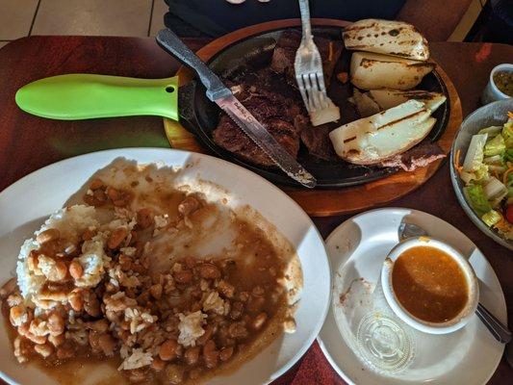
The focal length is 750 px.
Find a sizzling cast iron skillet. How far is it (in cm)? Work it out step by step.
Location: (339, 92)
Edges: (181, 89), (437, 139)
Span in the image = √((437 - 181)² + (139 - 89)²) = 261 px
Actual span ≈ 25.5 cm
Depth = focal length · actual span / span in the image = 750 · 25.5 / 261 = 73.3 cm
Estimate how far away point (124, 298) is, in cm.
62.2
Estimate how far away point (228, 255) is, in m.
0.672
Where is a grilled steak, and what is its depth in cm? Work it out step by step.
Location: (277, 104)
Edges: (246, 161), (315, 38)
Span in the image = √((315 - 246)² + (161 - 38)²) = 141 px
Actual span ≈ 13.7 cm
Depth = focal length · actual span / span in the image = 750 · 13.7 / 141 = 72.9 cm
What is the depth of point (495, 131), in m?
0.718
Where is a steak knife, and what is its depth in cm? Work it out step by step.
Location: (235, 109)
Edges: (160, 32), (310, 188)
Span in the image = √((310 - 160)² + (188 - 32)²) = 216 px
Actual span ≈ 20.6 cm
Depth = focal length · actual span / span in the image = 750 · 20.6 / 216 = 71.5 cm
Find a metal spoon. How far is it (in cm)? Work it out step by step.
Location: (480, 310)
Edges: (401, 221), (508, 342)
Span in the image = √((508 - 401)² + (342 - 221)²) = 162 px
Actual span ≈ 13.4 cm
Depth = focal length · actual span / span in the image = 750 · 13.4 / 162 = 62.0 cm
